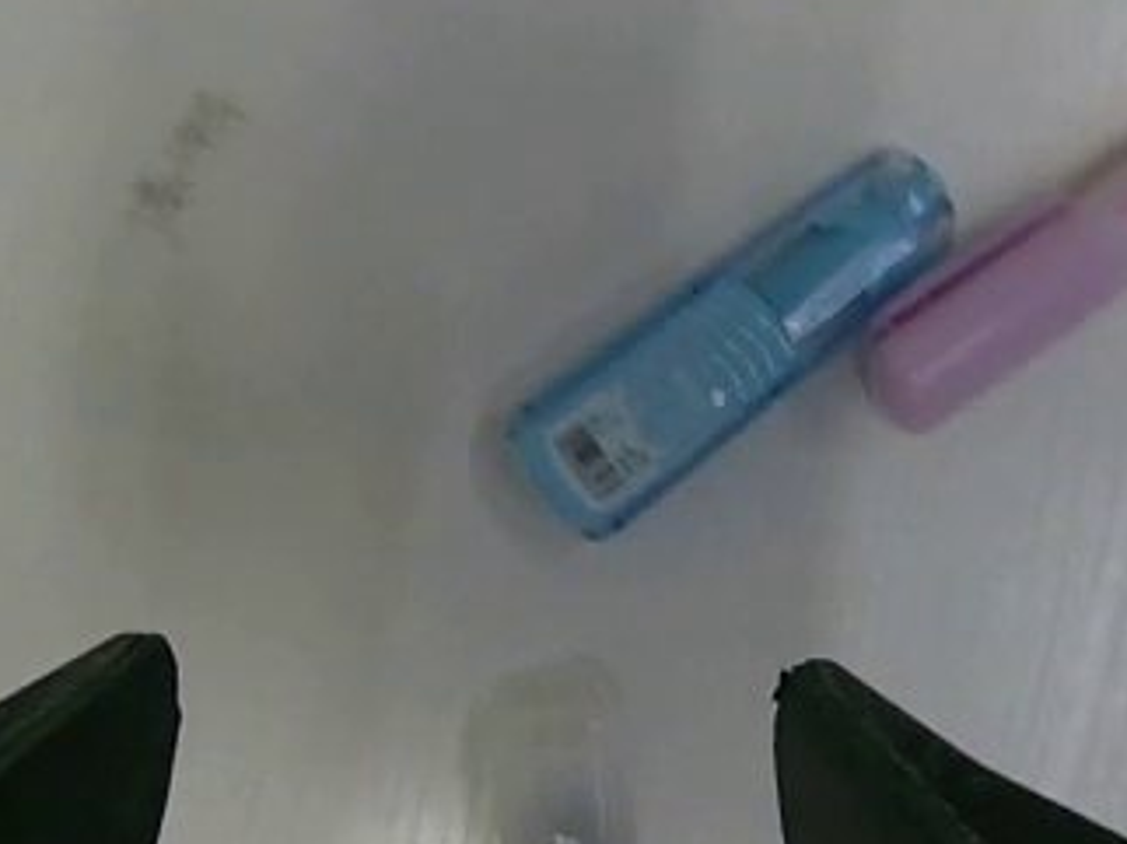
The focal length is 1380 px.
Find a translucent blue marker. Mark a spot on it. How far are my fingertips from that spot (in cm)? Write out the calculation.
Where the fingertips would meet: at (468, 685), depth ≈ 14.9 cm
Translucent blue marker: at (614, 432), depth ≈ 22.6 cm
Ahead = object depth − fingertip depth = 22.6 − 14.9 = 7.7 cm
Right of the fingertips ≈ 2.1 cm
Down from the fingertips ≈ -3.3 cm
Straight-line distance = √(ahead² + right² + down²) = √(7.7² + 2.1² + (-3.3)²) = 8.6 cm
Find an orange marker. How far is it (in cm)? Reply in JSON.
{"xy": [544, 730], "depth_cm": 24.4}
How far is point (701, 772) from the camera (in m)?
0.246
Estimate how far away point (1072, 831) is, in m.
0.095
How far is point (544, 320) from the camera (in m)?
0.237
